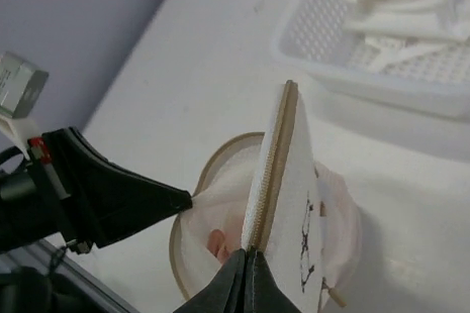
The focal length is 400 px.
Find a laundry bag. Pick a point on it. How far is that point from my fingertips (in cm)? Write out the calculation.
Where the fingertips would meet: at (247, 260), depth ≈ 14.9 cm
Laundry bag: at (264, 197), depth ≈ 15.5 cm
Ahead = object depth − fingertip depth = 15.5 − 14.9 = 0.6 cm
Right of the fingertips ≈ 0.6 cm
Down from the fingertips ≈ -2.4 cm
Total distance = √(ahead² + right² + down²) = √(0.6² + 0.6² + (-2.4)²) = 2.5 cm
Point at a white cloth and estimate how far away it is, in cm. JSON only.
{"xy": [409, 13], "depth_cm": 50.1}
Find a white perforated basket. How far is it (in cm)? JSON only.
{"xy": [317, 36], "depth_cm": 52.6}
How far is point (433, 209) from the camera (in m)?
0.44
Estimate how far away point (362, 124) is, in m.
0.51
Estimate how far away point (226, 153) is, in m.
0.36
